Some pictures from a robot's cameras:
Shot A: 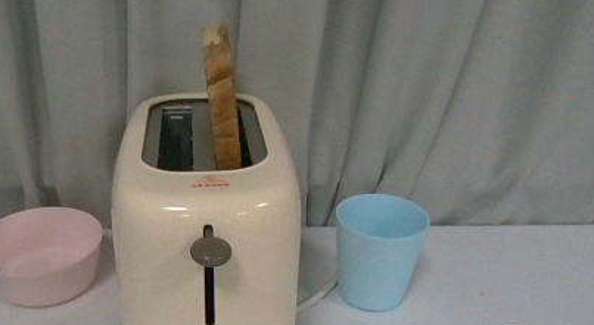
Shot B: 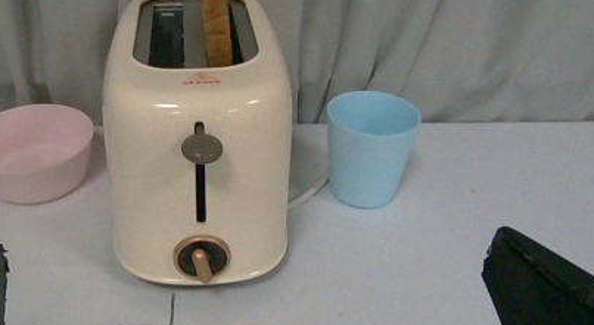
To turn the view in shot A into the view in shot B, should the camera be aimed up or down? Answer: Down.
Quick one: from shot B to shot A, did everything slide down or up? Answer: Down.
